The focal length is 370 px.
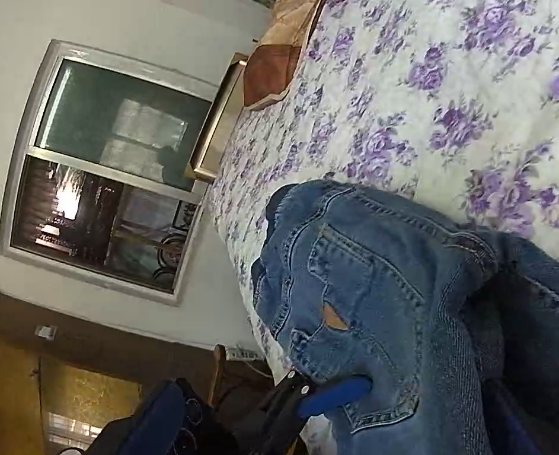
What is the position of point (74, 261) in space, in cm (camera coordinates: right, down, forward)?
(-123.3, 16.1, 194.0)

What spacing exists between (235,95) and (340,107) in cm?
137.9

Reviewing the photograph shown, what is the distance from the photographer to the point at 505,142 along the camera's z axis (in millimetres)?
183

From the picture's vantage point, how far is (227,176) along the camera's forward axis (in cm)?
99.7

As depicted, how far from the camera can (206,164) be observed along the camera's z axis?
176.0cm

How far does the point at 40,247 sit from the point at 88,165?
25.96 inches

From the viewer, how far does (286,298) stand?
295mm

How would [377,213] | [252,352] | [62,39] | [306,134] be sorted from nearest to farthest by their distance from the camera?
[377,213], [306,134], [62,39], [252,352]

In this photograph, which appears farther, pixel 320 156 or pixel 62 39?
pixel 62 39

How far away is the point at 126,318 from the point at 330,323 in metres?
1.926

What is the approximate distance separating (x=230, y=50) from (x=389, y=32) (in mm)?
1518

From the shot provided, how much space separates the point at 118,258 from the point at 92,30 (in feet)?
4.381

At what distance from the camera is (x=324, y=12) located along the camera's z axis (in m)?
0.651

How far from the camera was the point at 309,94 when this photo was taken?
56.6 centimetres

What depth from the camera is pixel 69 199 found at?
1925 mm

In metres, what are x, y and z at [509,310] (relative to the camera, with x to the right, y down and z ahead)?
(0.096, 0.033, 0.129)

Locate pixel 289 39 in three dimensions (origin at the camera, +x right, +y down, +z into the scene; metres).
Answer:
(0.009, -0.415, 0.729)

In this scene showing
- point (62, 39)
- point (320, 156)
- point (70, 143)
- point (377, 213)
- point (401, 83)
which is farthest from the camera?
point (70, 143)

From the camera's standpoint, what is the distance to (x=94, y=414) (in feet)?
4.948

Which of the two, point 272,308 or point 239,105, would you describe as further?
point 239,105

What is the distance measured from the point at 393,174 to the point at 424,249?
110 mm

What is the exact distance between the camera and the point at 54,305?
5.789 ft

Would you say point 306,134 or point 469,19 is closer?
point 469,19
